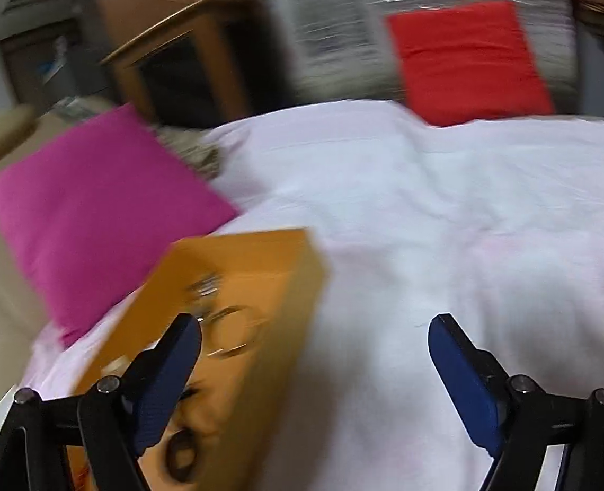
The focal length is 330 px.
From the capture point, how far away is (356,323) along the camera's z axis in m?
0.290

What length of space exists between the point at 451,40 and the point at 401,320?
787mm

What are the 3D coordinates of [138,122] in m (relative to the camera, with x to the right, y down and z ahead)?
(-0.335, -0.246, 0.569)

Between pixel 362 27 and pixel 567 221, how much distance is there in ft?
2.741

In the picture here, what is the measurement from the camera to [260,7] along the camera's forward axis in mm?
827

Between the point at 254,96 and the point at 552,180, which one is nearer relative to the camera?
the point at 552,180

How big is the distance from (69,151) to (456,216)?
61.1 centimetres

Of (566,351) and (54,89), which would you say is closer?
(566,351)

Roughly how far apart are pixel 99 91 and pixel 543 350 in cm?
455.6

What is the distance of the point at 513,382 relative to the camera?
70 millimetres

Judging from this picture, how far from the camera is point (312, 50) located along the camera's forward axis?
0.904 m

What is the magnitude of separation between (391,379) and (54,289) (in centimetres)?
46.1

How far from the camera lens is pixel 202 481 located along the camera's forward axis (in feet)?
0.515

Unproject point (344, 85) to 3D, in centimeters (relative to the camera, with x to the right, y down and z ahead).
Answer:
(13.5, -51.9, 96.1)

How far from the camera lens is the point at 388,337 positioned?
0.879 ft

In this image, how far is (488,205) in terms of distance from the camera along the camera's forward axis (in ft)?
1.161

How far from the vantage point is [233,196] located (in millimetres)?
641

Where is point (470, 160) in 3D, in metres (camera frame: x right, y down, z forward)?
(0.267, -0.132, 0.455)

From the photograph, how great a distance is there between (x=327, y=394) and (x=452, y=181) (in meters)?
0.339

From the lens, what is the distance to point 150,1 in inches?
27.09

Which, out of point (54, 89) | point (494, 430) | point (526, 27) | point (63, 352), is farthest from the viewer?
point (54, 89)

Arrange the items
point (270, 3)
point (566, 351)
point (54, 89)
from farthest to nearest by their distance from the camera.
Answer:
point (54, 89)
point (270, 3)
point (566, 351)

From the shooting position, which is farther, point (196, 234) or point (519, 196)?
point (196, 234)
